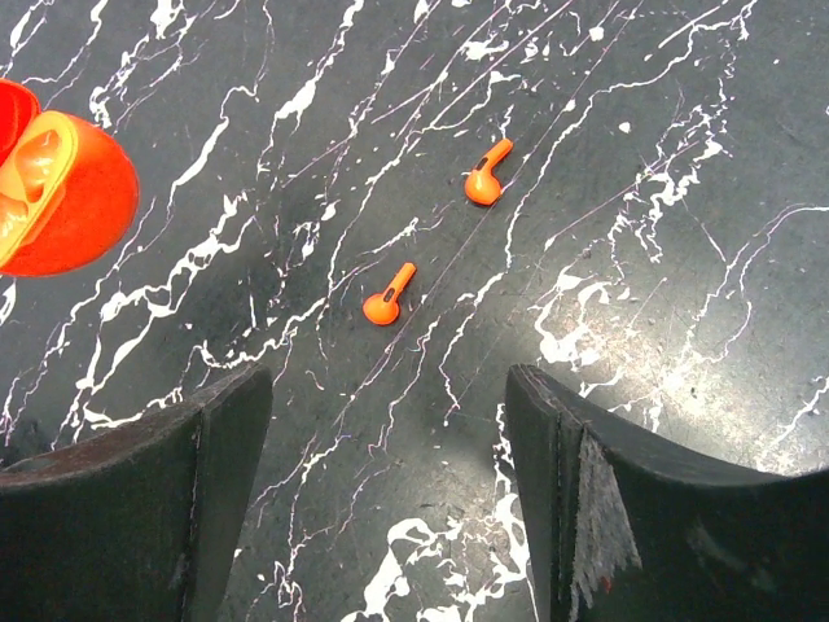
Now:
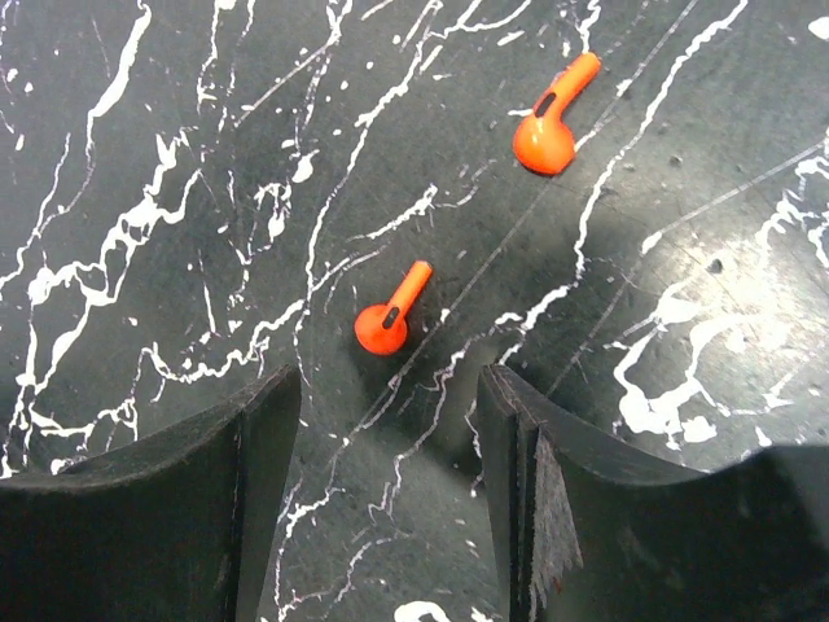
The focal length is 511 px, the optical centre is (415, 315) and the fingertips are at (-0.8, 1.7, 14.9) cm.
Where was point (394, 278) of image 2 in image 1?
[390, 277]
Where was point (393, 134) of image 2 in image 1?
[389, 188]
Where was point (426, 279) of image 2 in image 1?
[411, 274]
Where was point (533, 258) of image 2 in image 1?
[479, 258]
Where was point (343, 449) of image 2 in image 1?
[350, 403]
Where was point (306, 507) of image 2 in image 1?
[319, 455]
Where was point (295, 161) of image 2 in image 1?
[324, 207]
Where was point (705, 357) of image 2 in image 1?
[587, 309]
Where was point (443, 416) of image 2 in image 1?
[423, 369]
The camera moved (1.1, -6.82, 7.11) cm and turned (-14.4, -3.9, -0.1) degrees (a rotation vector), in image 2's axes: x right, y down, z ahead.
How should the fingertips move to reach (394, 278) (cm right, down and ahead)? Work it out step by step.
In image 1: (390, 277)
Lens distortion: small
Without the rotation = (390, 277) rotated by (14.4, 3.9, 0.1) degrees = (425, 143)
Disparity in y = 143 − 278 = -135 px
Pixels from centre = 143 − 315 = -172 px
Depth = (focal length × move down − pixels from centre × move ahead) ÷ disparity = (511 × (-6.82) − (-172) × 7.11) ÷ (-135) = (-3485.02 − (-1222.92)) ÷ (-135) = -2262.1 ÷ (-135) = 16.8 cm
Right of the camera = (x − centre x) × depth ÷ focal length = (394 − 415) × 16.8 ÷ 511 = -0.7 cm
Down from the camera = (y − centre y) × depth ÷ focal length = (278 − 315) × 16.8 ÷ 511 = -1.2 cm
Offset = (right, down, depth) − fingertips = (-0.7, -1.2, 16.8) − (-0.8, 1.7, 14.9) = (0.1, -2.9, 1.9) cm
Between the fingers? no
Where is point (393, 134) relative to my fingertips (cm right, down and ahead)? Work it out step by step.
In image 1: (389, 188)
Lens distortion: small
Without the rotation = (389, 188) rotated by (14.4, 3.9, 0.1) degrees = (423, 39)
Disparity in y = 39 − 134 = -95 px
Pixels from centre = 39 − 315 = -276 px
Depth = (focal length × move down − pixels from centre × move ahead) ÷ disparity = (511 × (-6.82) − (-276) × 7.11) ÷ (-95) = (-3485.02 − (-1962.36)) ÷ (-95) = -1522.66 ÷ (-95) = 16.0 cm
Right of the camera = (x − centre x) × depth ÷ focal length = (393 − 415) × 16.0 ÷ 511 = -0.7 cm
Down from the camera = (y − centre y) × depth ÷ focal length = (134 − 315) × 16.0 ÷ 511 = -5.7 cm
Offset = (right, down, depth) − fingertips = (-0.7, -5.7, 16.0) − (-0.8, 1.7, 14.9) = (0.1, -7.4, 1.1) cm
Between the fingers? no
